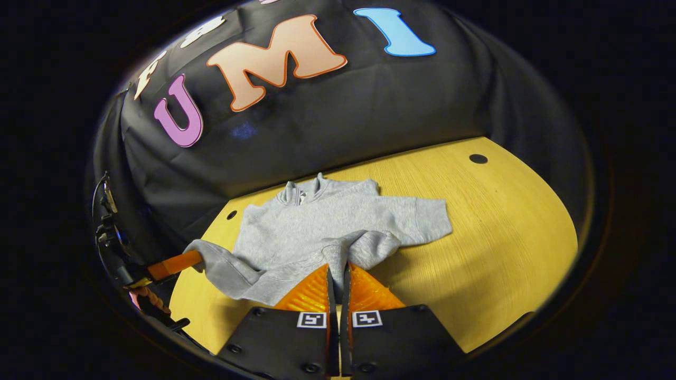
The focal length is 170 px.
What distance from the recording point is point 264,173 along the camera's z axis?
0.549m

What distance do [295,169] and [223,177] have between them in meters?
0.301

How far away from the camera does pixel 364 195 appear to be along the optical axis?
36.7cm

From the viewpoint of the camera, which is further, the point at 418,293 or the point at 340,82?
the point at 340,82

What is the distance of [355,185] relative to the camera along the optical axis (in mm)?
405

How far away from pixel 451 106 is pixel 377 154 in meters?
0.309

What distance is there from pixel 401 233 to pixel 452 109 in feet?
1.498

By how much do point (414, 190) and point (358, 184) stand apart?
0.425ft

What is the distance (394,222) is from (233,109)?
56.2cm

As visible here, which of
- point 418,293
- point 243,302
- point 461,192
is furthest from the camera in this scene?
point 461,192

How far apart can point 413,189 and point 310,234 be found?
241 millimetres

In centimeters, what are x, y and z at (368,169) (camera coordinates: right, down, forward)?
(8.5, -8.0, 47.3)

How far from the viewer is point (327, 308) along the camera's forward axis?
75 millimetres

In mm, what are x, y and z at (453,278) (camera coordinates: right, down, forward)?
(157, 130, 165)

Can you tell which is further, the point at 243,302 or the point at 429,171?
the point at 429,171

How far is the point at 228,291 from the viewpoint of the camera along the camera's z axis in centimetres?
18.3

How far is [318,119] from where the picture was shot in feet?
1.413

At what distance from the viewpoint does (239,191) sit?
59.1 cm

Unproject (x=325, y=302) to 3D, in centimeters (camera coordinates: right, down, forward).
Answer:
(-0.8, 7.3, 8.2)

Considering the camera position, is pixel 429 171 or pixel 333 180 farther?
pixel 333 180

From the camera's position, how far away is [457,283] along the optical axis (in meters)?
0.155

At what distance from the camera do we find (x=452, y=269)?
0.575ft

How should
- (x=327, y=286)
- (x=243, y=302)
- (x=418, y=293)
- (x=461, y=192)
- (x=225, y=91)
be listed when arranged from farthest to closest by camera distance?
(x=225, y=91), (x=461, y=192), (x=243, y=302), (x=418, y=293), (x=327, y=286)
